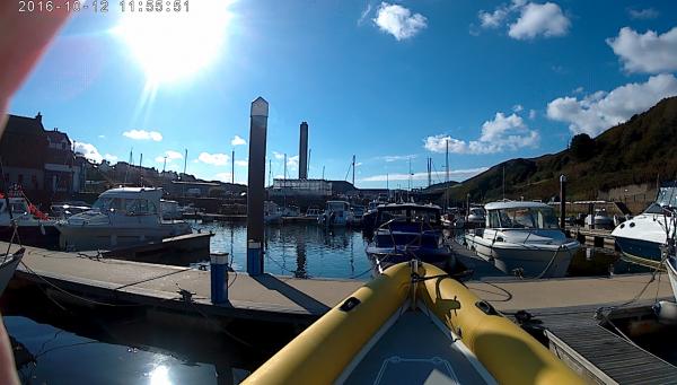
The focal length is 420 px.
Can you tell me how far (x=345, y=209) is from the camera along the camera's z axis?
45.9m

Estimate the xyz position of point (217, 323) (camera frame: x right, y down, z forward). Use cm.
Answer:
(-217, 234, 758)

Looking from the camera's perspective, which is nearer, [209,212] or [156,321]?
[156,321]

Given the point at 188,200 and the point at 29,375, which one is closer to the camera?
the point at 29,375

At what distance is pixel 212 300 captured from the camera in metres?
7.59

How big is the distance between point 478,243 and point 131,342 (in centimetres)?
1269

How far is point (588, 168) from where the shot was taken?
72.1 metres

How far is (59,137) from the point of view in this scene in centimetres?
5741

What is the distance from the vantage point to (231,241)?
1176 inches

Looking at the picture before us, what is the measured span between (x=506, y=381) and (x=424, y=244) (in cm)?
913

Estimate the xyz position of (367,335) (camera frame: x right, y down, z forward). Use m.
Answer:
(0.31, 1.52, 4.50)

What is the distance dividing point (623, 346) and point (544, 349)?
10.9 feet

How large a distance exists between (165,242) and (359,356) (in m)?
16.7

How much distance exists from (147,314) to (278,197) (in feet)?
226

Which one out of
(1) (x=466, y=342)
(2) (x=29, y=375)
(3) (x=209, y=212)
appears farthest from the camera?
(3) (x=209, y=212)

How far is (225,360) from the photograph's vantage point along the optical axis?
7.22 m

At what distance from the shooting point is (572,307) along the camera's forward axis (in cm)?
732

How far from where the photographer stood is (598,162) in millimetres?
71875

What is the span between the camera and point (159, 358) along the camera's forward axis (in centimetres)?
711

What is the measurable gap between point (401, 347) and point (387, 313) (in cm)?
61

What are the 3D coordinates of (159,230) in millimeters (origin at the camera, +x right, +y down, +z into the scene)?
(-8718, 1870, 20656)

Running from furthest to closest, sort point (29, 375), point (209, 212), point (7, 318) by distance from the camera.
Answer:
point (209, 212) → point (7, 318) → point (29, 375)

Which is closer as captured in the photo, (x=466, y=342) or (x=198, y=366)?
(x=466, y=342)
